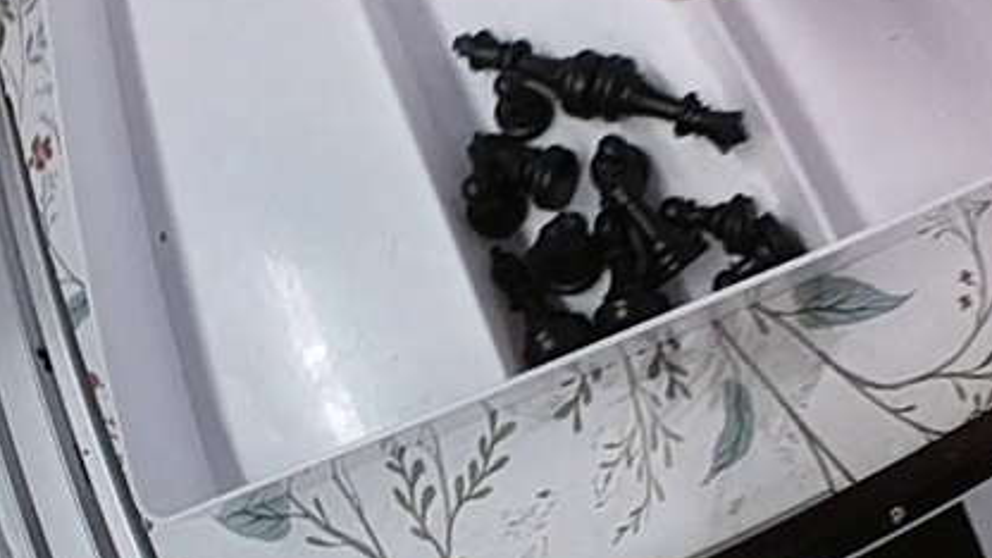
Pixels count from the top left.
Can I get the width of the black pawn at (563, 256), in centimeters? No need to be exact. Format: JSON
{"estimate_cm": 2}
What is the distance between the camera and the white shallow tray, in centimeters? No need to be exact. Format: JSON
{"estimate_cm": 24}
